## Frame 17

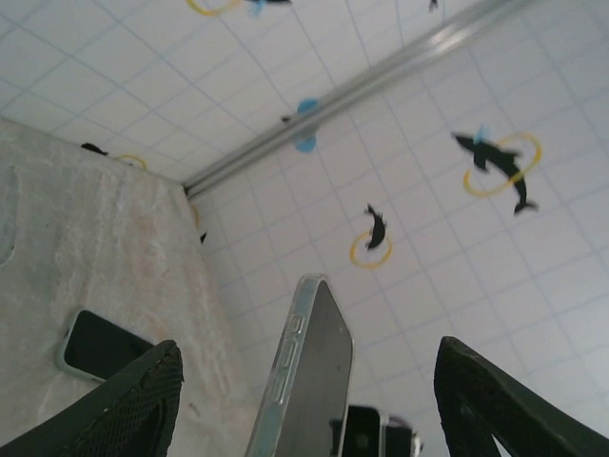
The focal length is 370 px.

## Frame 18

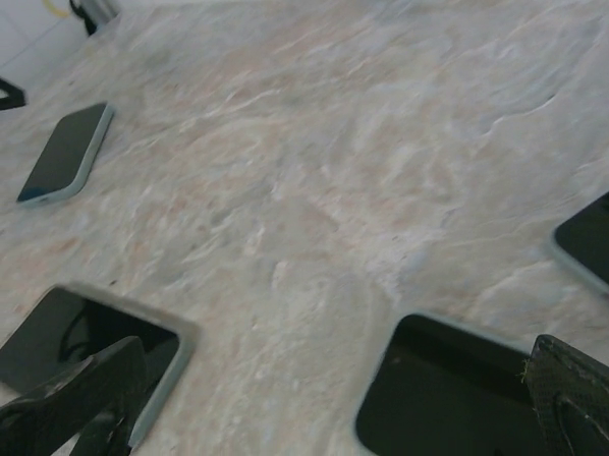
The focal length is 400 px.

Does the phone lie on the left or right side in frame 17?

left

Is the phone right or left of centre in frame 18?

left

